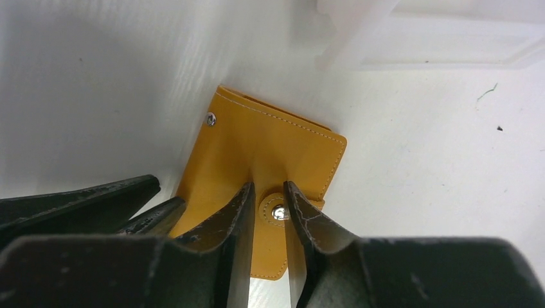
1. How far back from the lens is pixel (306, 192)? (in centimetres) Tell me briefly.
Roughly 16.0 centimetres from the viewpoint.
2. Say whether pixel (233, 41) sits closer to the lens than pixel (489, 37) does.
yes
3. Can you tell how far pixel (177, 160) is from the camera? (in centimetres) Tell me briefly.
Around 14.3 centimetres.
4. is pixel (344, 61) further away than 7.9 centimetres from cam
yes
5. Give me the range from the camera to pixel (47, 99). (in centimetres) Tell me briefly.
That's 11.6 centimetres.
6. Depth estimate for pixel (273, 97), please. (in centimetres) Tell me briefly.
Approximately 14.5 centimetres.
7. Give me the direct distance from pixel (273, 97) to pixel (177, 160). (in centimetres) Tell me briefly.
~6.0 centimetres
